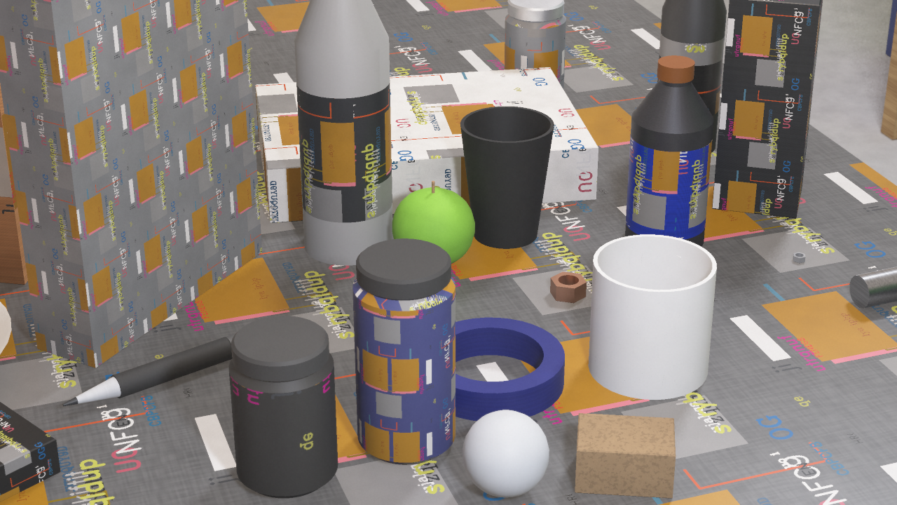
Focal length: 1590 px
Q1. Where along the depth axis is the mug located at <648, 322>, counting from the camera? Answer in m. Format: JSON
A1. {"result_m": 1.12}

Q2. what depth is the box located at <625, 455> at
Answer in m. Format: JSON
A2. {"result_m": 1.03}

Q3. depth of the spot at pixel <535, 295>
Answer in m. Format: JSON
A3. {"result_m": 1.29}

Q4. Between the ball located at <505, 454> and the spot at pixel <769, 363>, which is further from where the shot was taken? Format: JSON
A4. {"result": "spot at pixel <769, 363>"}

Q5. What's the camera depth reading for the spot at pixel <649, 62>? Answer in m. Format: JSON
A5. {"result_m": 1.76}

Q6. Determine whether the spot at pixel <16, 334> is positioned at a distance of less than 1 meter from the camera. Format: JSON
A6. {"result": false}

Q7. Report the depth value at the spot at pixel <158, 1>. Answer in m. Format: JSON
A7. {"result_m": 1.16}

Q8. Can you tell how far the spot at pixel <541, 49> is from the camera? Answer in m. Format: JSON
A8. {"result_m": 1.60}

